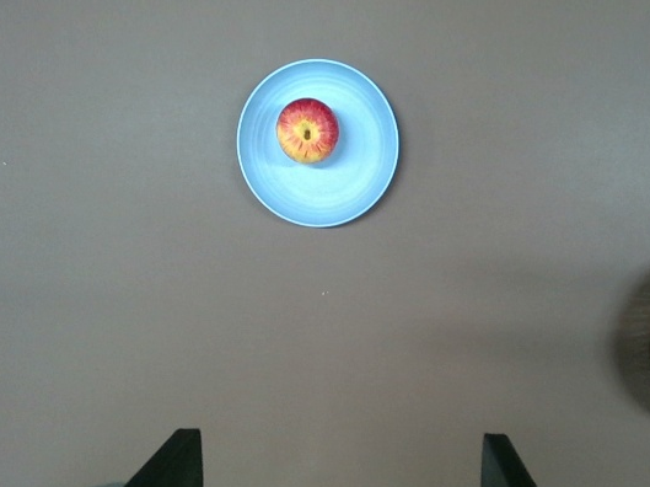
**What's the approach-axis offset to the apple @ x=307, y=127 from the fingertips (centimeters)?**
roughly 39 centimeters

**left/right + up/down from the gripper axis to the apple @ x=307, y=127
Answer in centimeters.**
left: 6 centimeters and up: 20 centimeters

